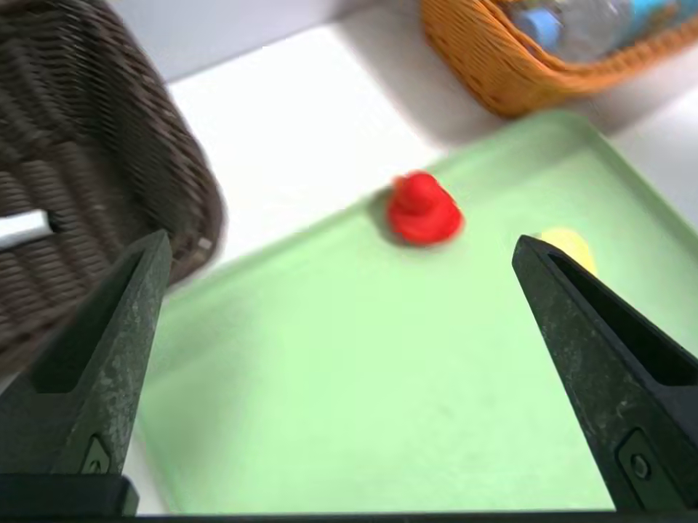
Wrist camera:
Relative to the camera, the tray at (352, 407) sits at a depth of 28 centimeters.
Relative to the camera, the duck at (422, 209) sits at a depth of 31 centimeters.
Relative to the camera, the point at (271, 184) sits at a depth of 34 centimeters.
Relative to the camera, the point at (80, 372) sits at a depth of 7 centimeters.
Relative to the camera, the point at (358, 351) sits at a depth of 29 centimeters.
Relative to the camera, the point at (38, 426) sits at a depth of 6 centimeters.
